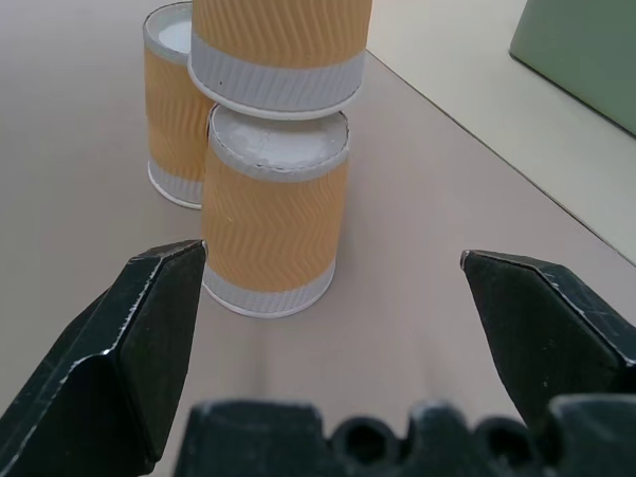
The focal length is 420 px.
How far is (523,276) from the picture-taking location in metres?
0.079

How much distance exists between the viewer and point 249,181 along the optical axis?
5.87 inches

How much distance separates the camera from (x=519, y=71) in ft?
1.349

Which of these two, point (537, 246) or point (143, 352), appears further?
point (537, 246)

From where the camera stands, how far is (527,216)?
27.5 cm

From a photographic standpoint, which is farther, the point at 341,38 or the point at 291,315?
the point at 291,315

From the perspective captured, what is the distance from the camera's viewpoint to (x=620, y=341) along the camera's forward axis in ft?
0.204

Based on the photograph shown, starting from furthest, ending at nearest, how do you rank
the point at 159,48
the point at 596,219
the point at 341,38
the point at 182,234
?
the point at 596,219 → the point at 182,234 → the point at 159,48 → the point at 341,38

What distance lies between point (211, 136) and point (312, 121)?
3.8 centimetres

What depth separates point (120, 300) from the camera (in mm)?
65

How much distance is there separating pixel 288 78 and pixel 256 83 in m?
0.011

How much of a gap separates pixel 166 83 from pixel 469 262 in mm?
150

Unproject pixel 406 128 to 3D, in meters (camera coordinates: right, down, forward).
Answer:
(0.068, -0.084, 0.320)

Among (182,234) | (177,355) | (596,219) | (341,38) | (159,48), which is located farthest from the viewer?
(596,219)

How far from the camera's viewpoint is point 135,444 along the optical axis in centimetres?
6.6

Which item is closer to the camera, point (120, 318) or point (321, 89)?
point (120, 318)

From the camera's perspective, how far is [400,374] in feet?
0.619

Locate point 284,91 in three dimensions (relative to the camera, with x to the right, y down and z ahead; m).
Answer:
(-0.011, -0.049, 0.139)

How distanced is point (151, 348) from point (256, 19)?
0.338 ft

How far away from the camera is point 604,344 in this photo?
0.204 ft

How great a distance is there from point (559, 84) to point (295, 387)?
1.158 feet

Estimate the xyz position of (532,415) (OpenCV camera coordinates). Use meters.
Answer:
(0.039, 0.032, 0.077)

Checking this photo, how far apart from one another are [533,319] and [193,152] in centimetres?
17.0
